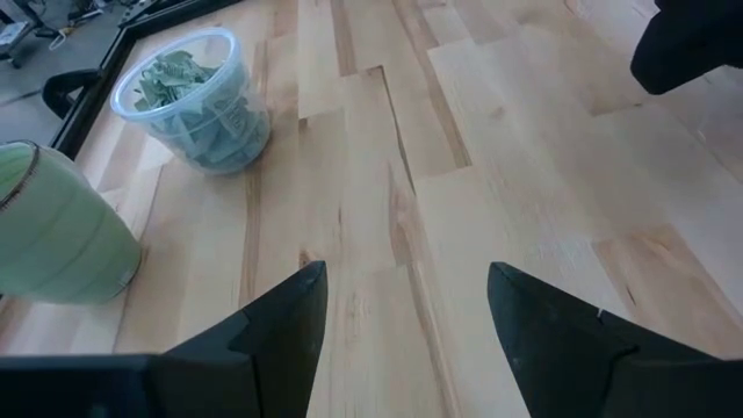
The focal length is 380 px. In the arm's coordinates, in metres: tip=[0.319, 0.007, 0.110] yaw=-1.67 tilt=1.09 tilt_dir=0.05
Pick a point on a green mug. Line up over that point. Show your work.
Green mug: pixel (71, 253)
Where the gripper would land: (453, 386)
Error right in the image ≈ -0.224 m
Error up in the image ≈ 0.077 m
Image right, in the arm's axes = (cos(yaw), sin(yaw)) = (cos(-1.67), sin(-1.67)) = (-0.099, -0.995)
Image up, in the arm's axes = (-sin(yaw), cos(yaw)) = (0.995, -0.099)
Move = error right * image right + error up * image up = -0.224 * (-0.099, -0.995) + 0.077 * (0.995, -0.099) = (0.099, 0.215) m
New position = tip + move = (0.319, 0.007) + (0.099, 0.215) = (0.418, 0.222) m
Length of the move = sqrt(0.099^2 + 0.215^2) = 0.237 m
Lined up already (within 0.02 m)? 0.237 >= 0.02, so no
